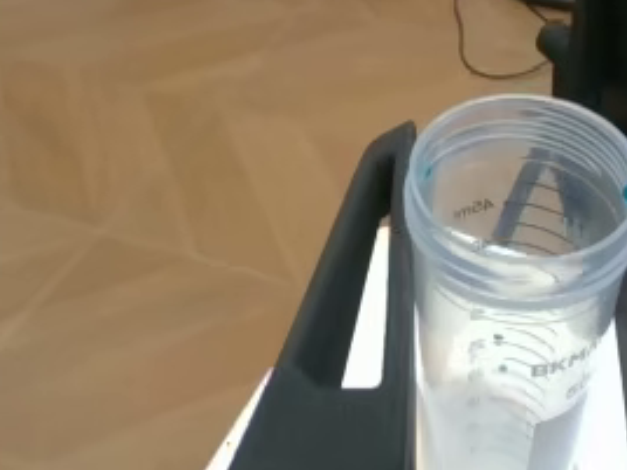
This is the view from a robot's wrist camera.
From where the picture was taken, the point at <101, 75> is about 5.8 ft away.
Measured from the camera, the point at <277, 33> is 5.9 ft away.
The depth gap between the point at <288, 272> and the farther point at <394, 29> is 1.5 ft.
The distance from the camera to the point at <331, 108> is 5.2 ft.
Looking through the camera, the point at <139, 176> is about 4.9 ft away.
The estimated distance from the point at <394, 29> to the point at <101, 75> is 2.2 ft.
